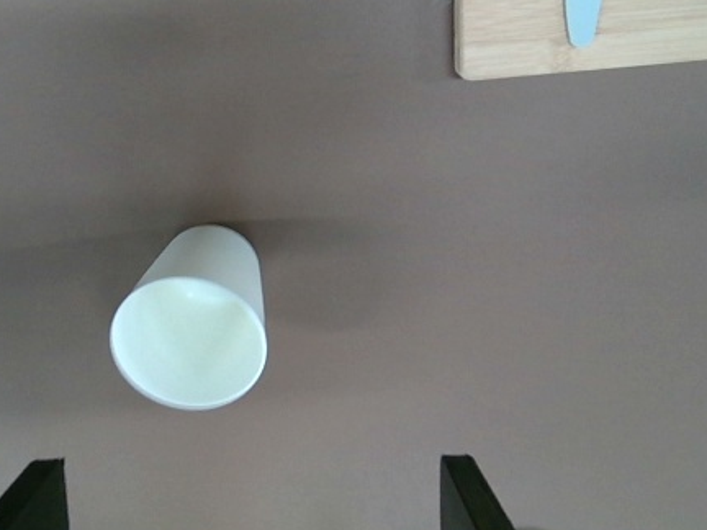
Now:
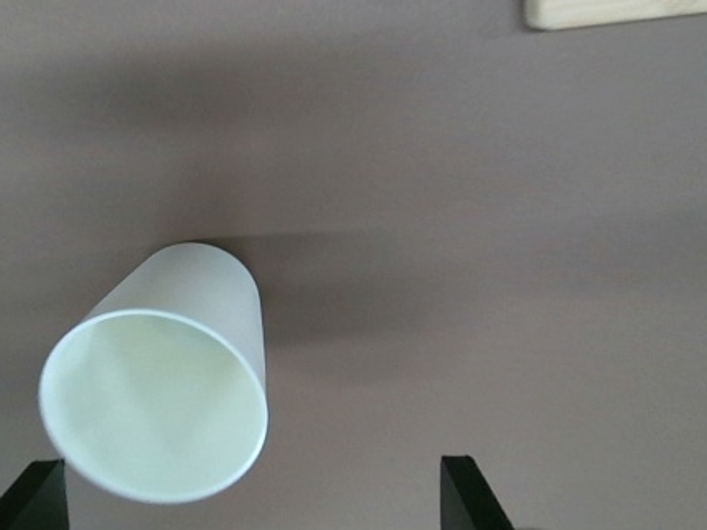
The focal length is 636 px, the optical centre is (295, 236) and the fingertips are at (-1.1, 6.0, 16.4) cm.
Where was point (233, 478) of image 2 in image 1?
[240, 393]
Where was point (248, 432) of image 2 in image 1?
[252, 361]
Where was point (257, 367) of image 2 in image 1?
[260, 316]
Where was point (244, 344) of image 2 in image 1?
[250, 302]
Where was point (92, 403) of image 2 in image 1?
[142, 344]
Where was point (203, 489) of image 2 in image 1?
[219, 400]
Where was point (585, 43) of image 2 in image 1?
[495, 89]
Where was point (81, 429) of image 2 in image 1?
[136, 362]
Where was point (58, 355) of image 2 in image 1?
[123, 313]
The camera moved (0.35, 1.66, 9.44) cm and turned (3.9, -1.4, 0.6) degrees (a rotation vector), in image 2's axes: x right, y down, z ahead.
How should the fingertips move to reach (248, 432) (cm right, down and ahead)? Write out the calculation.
Same point in image 1: (252, 361)
Lens distortion: small
Corrected for the turn = (252, 361) rotated by (-3.9, 1.4, -0.6) degrees = (269, 407)
Disparity in y = 407 - 432 = -25 px
Pixels from centre = 407 - 236 = 171 px
Depth = (focal length × move down - pixels from centre × move ahead) / disparity = (636 × 1.66 - 171 × 9.44) / (-25) = (1055.76 - 1614.24) / (-25) = -558.48 / (-25) = 22.3 cm
Right of the camera = (x - centre x) × depth / focal length = (248 - 295) × 22.3 / 636 = -1.6 cm
Down from the camera = (y - centre y) × depth / focal length = (432 - 236) × 22.3 / 636 = 6.9 cm
Offset = (right, down, depth) - fingertips = (-1.6, 6.9, 22.3) - (-1.1, 6.0, 16.4) = (-0.5, 0.9, 5.9) cm
If I closed now, would that point be between the fingertips? no
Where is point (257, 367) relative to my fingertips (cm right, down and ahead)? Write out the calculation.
Same point in image 1: (260, 316)
Lens distortion: small
Corrected for the turn = (260, 316) rotated by (-3.9, 1.4, -0.6) degrees = (276, 361)
Disparity in x = 276 - 257 = 19 px
Pixels from centre = 276 - 295 = -19 px
Depth = (focal length × move right - pixels from centre × move ahead) / disparity = (636 × 0.35 - (-19) × 9.44) / 19 = (222.6 - (-179.36)) / 19 = 401.96 / 19 = 21.2 cm
Right of the camera = (x - centre x) × depth / focal length = (257 - 295) × 21.2 / 636 = -1.3 cm
Down from the camera = (y - centre y) × depth / focal length = (367 - 236) × 21.2 / 636 = 4.4 cm
Offset = (right, down, depth) - fingertips = (-1.3, 4.4, 21.2) - (-1.1, 6.0, 16.4) = (-0.2, -1.6, 4.8) cm
If I closed now, would that point be between the fingertips? no
